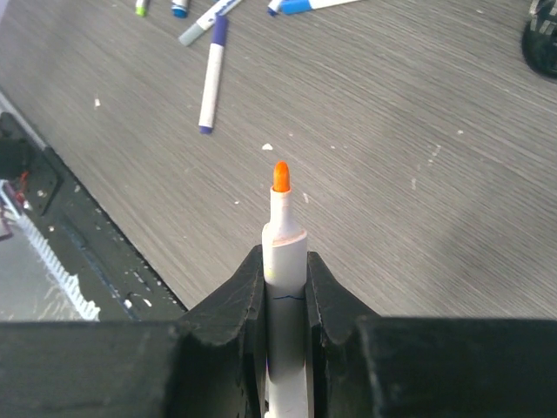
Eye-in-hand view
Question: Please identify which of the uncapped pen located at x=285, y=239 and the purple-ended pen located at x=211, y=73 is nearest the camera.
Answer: the uncapped pen

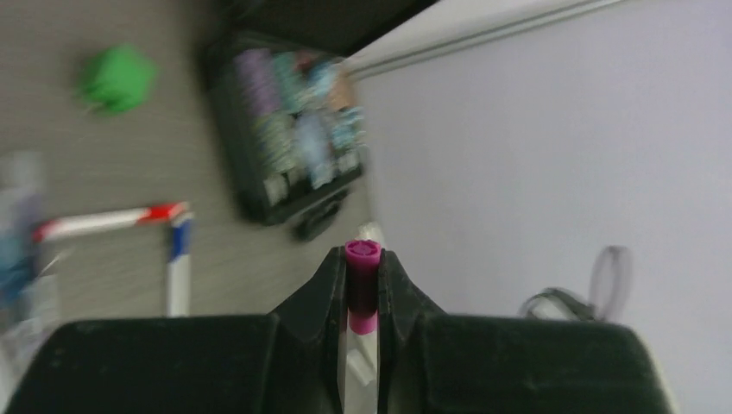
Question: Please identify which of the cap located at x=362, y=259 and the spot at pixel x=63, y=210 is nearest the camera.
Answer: the cap located at x=362, y=259

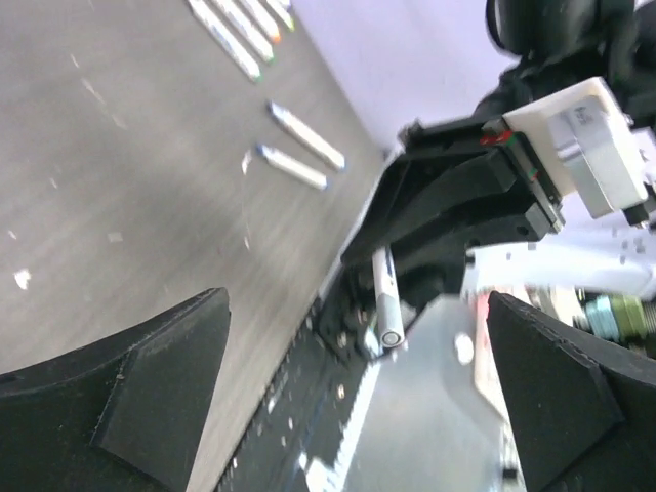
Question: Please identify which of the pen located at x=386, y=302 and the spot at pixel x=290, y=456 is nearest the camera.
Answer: the pen located at x=386, y=302

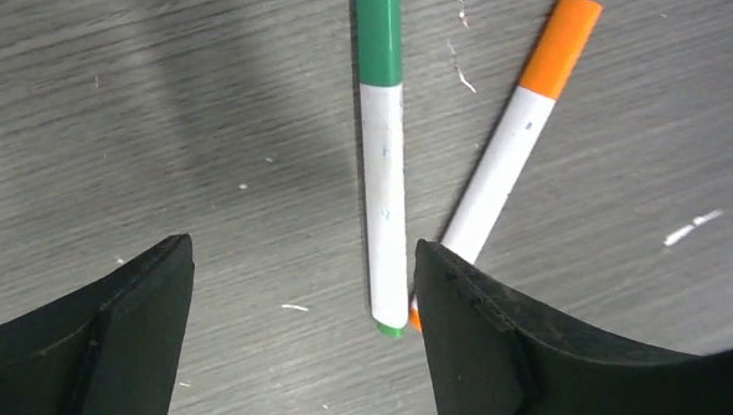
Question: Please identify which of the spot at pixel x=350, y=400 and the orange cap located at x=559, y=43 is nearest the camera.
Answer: the orange cap located at x=559, y=43

